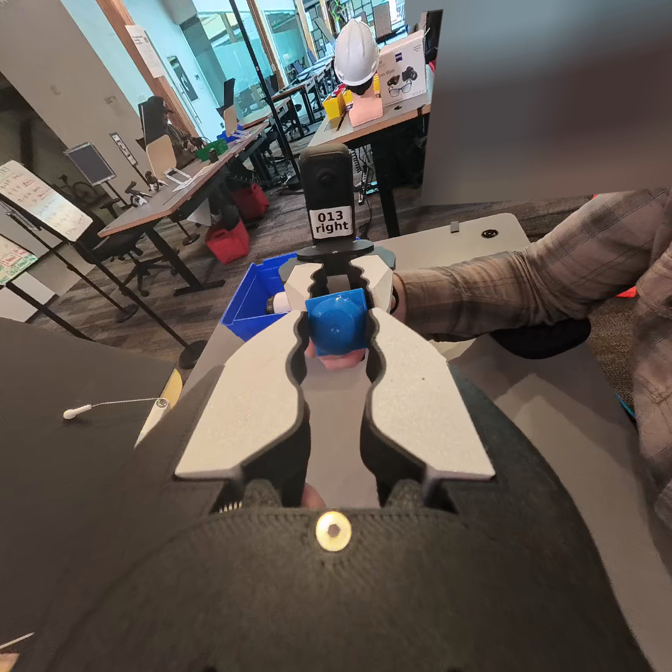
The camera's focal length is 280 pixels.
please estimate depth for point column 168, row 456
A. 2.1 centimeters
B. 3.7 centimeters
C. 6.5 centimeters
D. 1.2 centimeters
C.

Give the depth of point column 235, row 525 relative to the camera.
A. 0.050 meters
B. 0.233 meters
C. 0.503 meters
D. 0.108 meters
A.

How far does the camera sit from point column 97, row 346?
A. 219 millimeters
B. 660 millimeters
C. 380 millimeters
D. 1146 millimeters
C.

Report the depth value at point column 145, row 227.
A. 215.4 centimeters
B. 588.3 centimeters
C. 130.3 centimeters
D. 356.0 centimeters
A.

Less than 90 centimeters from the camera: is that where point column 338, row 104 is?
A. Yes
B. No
B.

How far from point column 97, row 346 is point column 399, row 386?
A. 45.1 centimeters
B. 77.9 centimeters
A.

